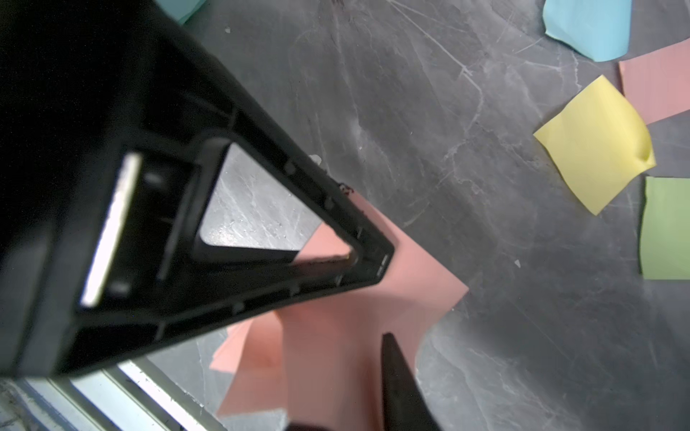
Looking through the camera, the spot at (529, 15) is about 0.19 m away.
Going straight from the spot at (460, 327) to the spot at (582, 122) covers 0.18 m.
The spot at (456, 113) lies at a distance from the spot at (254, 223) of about 0.18 m.
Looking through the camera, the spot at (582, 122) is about 0.19 m away.
